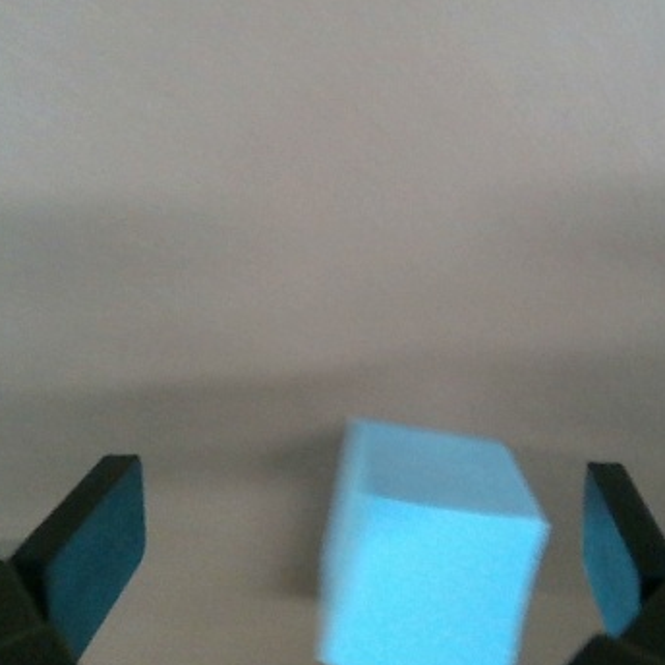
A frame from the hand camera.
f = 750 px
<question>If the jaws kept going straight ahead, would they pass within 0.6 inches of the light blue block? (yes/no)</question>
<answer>no</answer>
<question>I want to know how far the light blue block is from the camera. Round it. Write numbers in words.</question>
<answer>eight inches</answer>
